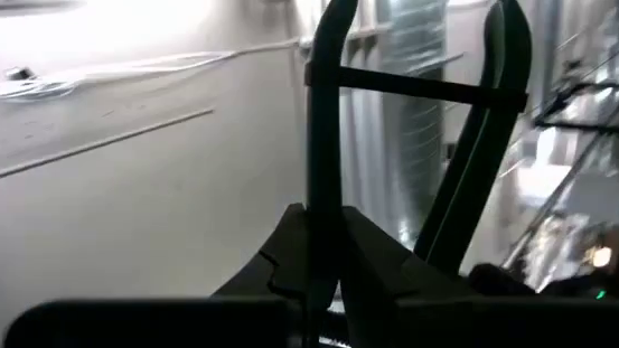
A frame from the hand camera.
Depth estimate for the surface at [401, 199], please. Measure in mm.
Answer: 2550 mm.
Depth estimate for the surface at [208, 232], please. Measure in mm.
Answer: 1901 mm.
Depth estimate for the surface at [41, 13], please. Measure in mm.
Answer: 1170 mm.
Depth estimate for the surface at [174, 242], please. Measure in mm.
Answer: 1776 mm.
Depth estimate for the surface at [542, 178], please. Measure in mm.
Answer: 3569 mm.
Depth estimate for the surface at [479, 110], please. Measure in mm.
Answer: 97 mm.
